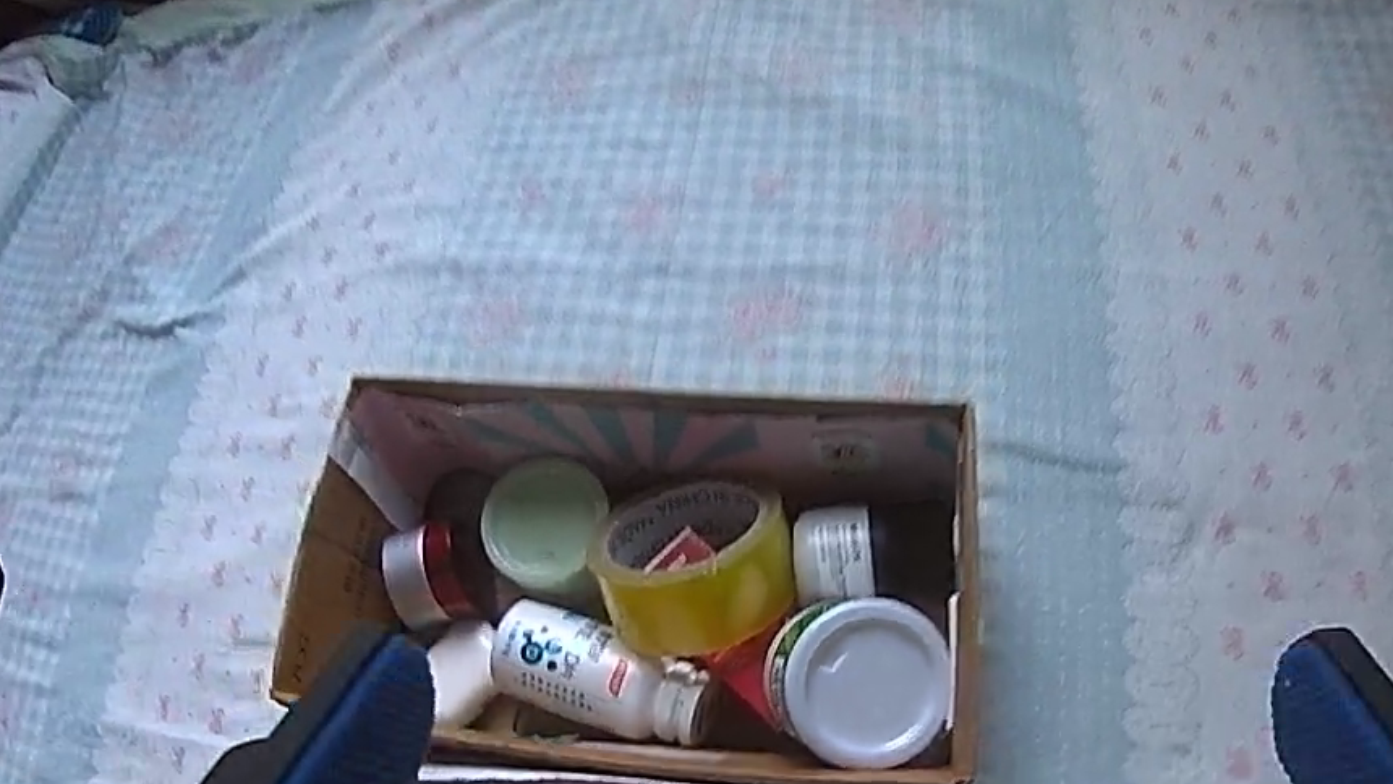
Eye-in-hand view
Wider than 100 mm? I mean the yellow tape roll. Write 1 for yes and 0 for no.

0

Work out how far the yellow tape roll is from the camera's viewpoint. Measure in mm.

409 mm

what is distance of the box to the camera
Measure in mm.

482 mm

